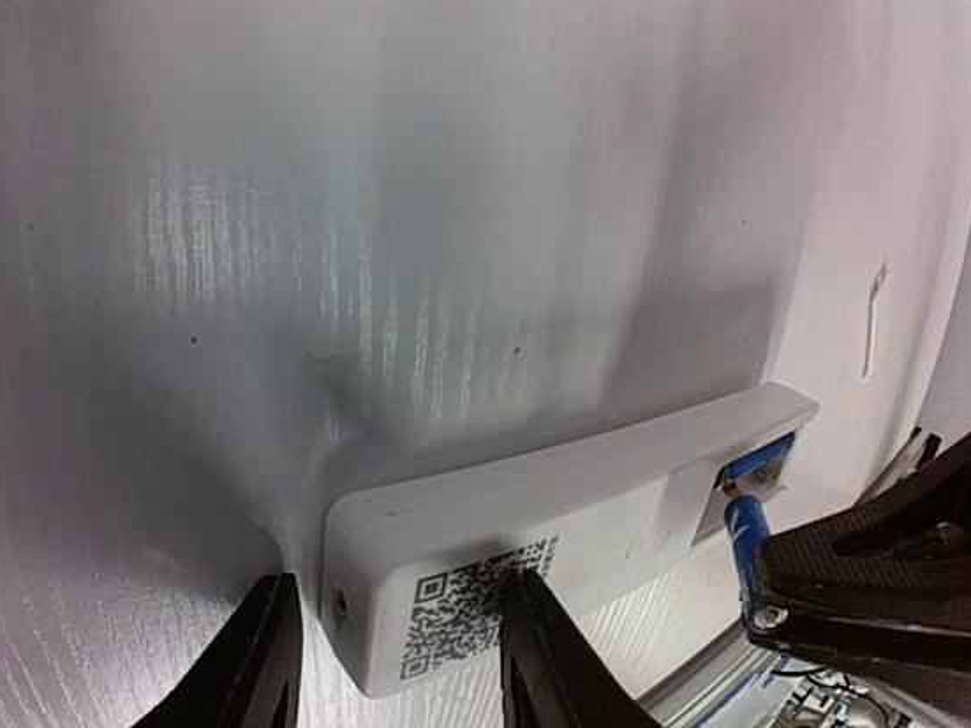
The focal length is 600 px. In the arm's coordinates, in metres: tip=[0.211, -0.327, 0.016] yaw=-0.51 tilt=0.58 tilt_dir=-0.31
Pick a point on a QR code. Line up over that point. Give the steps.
QR code: at (467, 596)
Going straight down, the gripper lands at: (396, 604)
Gap right in the picture ≈ 0.008 m
Gap up in the picture ≈ 0.006 m
Picture right, in the arm's axes = (cos(yaw), sin(yaw)) = (cos(-0.51), sin(-0.51)) = (0.873, -0.488)
Picture up, in the arm's axes = (-sin(yaw), cos(yaw)) = (0.488, 0.873)
Move = gap right × picture right + gap up × picture up = 0.008 × (0.873, -0.488) + 0.006 × (0.488, 0.873) = (0.010, 0.001) m
New position = tip + move = (0.211, -0.327) + (0.010, 0.001) = (0.221, -0.326) m
Distance to move = √(0.010² + 0.001²) = 0.010 m
Lined up before moving (within 0.02 m)? 0.010 < 0.02, so yes
